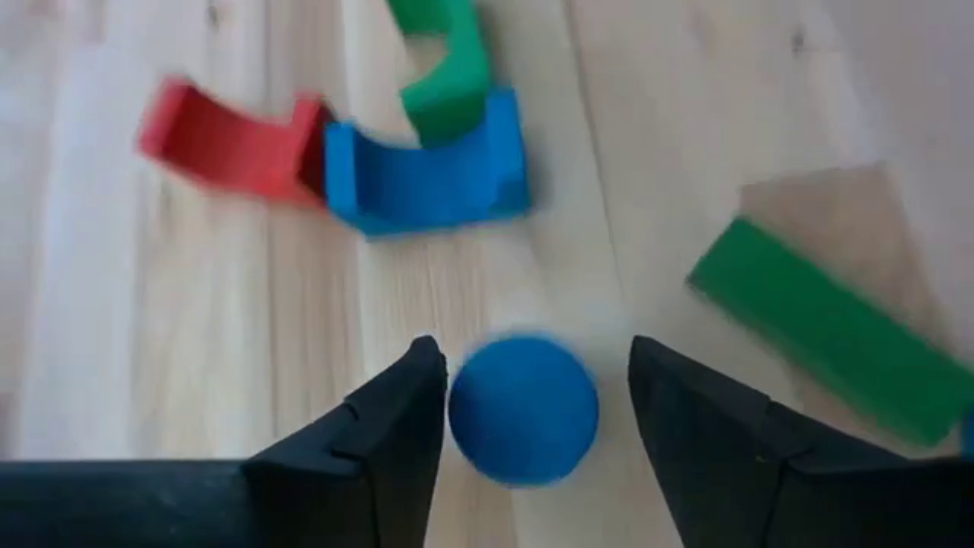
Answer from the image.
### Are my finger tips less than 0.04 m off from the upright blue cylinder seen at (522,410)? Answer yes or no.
yes

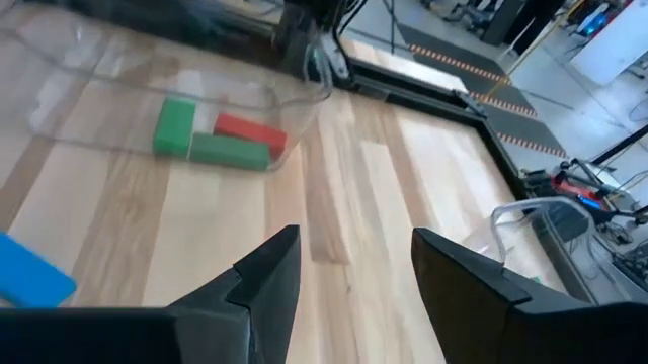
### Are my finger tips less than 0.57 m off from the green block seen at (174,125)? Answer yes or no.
yes

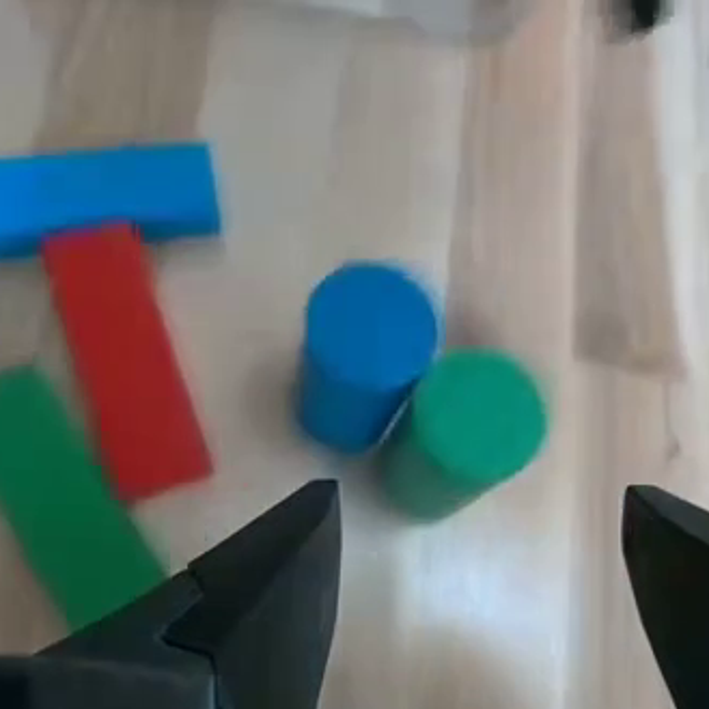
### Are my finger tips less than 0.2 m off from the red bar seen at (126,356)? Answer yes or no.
yes

